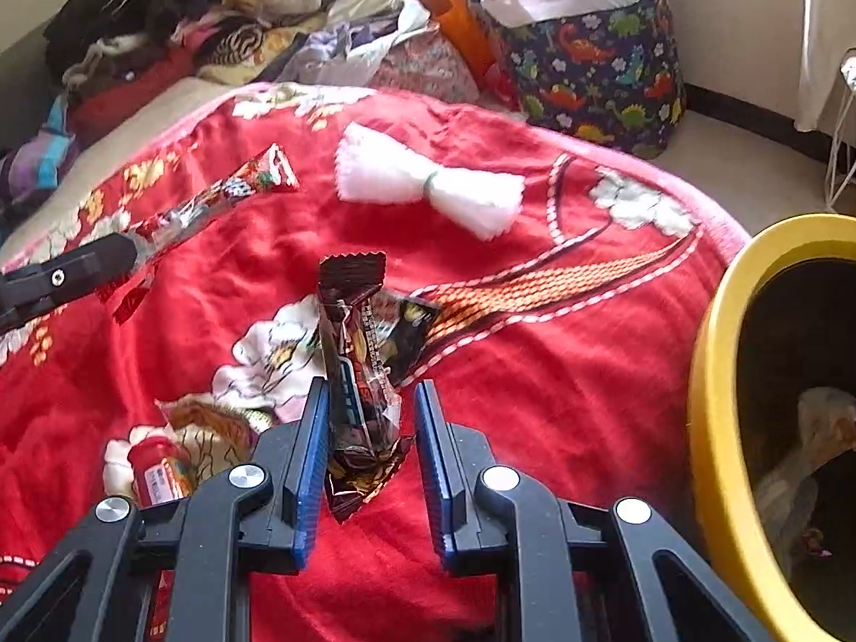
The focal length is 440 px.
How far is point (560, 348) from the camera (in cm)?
20.4
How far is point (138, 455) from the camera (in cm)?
21.0
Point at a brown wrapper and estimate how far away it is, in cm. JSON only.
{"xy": [369, 448], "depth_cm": 11.1}
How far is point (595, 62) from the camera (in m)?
0.891
